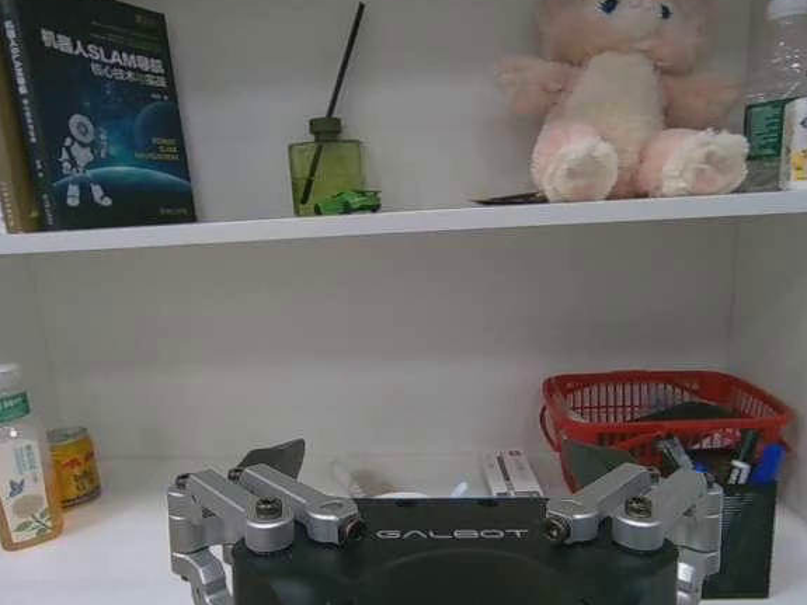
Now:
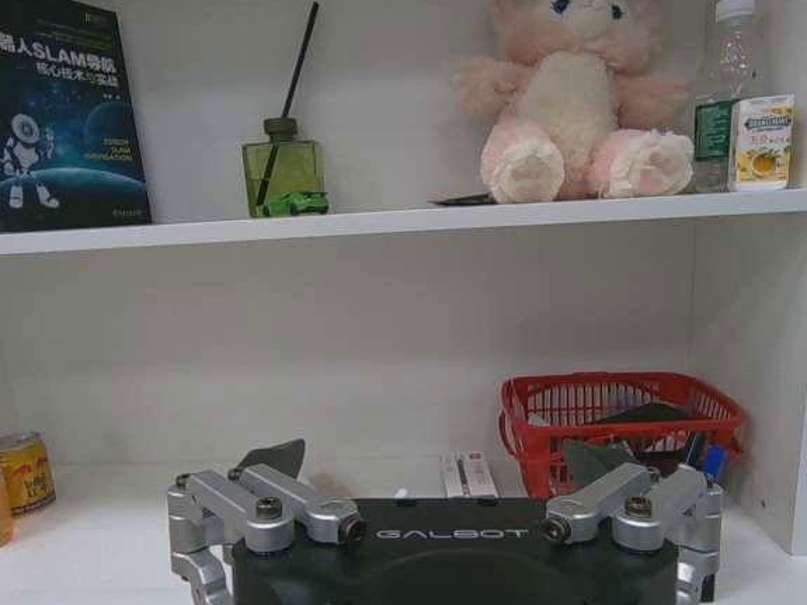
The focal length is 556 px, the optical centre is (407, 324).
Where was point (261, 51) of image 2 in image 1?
[306, 51]
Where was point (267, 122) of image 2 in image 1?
[312, 122]
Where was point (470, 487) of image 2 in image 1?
[514, 484]
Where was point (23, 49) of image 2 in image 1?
[79, 51]
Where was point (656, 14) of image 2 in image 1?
[703, 14]
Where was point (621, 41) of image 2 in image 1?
[668, 41]
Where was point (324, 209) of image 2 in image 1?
[376, 208]
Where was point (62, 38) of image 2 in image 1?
[115, 40]
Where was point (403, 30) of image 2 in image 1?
[447, 30]
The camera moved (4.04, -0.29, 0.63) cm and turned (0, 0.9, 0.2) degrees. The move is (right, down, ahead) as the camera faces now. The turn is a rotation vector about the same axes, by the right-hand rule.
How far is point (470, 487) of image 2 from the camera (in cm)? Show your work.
Match in image 1: (514, 484)
Lens distortion: small
Without the rotation = (514, 484) rotated by (0, -0.9, -0.2) degrees = (506, 483)
Shift in x = 506 − 470 = 36 px
Pixels from centre = 506 − 407 = 99 px
Depth = (focal length × move right − pixels from centre × move ahead) ÷ shift = (556 × 4.04 − 99 × 0.63) ÷ 36 = (2246.24 − 62.37) ÷ 36 = 2183.87 ÷ 36 = 60.7 cm
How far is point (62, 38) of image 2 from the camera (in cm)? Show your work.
Match in image 1: (115, 40)
Lens distortion: small
Without the rotation = (115, 40) rotated by (0, -0.9, -0.2) degrees = (103, 39)
Shift in x = 103 − 62 = 41 px
Pixels from centre = 103 − 407 = -304 px
Depth = (focal length × move right − pixels from centre × move ahead) ÷ shift = (556 × 4.04 − (-304) × 0.63) ÷ 41 = (2246.24 − (-191.52)) ÷ 41 = 2437.76 ÷ 41 = 59.5 cm
